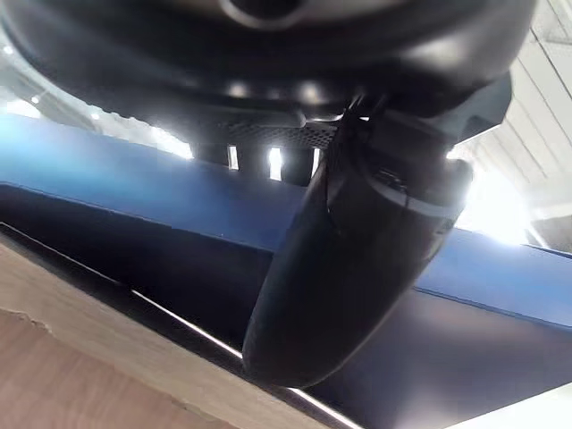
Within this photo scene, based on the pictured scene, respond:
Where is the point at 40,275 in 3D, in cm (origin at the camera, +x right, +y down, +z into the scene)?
(-10.8, 2.0, 11.3)

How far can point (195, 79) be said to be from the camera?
1.94 inches

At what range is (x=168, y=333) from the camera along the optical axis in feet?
0.393

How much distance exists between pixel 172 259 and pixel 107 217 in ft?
0.080

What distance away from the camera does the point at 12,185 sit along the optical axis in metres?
0.091

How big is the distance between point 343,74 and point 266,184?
5.9 centimetres

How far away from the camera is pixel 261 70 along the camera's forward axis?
0.047 meters

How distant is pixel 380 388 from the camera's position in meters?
0.149

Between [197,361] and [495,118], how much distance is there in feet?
0.465

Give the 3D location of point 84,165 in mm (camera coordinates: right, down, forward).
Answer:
(-78, -23, 99)

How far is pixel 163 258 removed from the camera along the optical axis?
0.322ft

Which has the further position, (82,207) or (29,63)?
(82,207)

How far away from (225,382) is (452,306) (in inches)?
4.48

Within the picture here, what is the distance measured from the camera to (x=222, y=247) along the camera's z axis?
0.086m

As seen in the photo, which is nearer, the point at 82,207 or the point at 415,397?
the point at 82,207

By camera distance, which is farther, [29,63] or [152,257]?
[152,257]

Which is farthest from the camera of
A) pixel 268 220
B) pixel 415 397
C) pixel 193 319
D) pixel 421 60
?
pixel 415 397

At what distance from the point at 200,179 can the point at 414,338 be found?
0.106 meters

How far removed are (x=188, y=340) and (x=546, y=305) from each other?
145mm

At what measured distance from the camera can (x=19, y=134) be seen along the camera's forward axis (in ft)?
0.371

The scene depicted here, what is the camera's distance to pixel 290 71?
0.155 ft

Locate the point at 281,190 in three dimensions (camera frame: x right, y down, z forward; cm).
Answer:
(-0.5, -1.4, 10.0)

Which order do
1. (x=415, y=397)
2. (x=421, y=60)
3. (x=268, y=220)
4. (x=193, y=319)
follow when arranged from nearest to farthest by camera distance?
1. (x=421, y=60)
2. (x=268, y=220)
3. (x=193, y=319)
4. (x=415, y=397)
